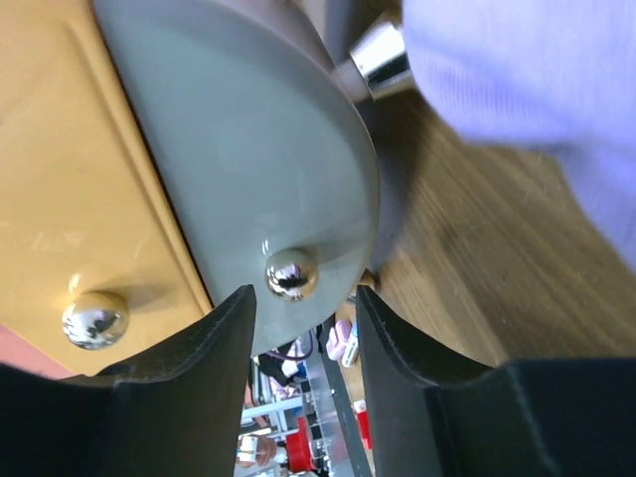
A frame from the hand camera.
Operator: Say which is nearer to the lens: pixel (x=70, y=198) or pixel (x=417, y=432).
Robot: Pixel (x=417, y=432)
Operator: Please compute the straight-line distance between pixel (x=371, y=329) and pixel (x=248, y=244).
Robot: About 2.7 in
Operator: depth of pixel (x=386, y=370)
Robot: About 3.0 in
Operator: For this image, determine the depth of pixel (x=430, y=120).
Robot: About 5.7 in
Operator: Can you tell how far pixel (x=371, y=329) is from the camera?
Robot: About 3.9 in
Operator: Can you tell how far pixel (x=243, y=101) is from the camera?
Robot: About 4.1 in
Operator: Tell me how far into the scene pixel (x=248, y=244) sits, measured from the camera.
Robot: About 5.9 in
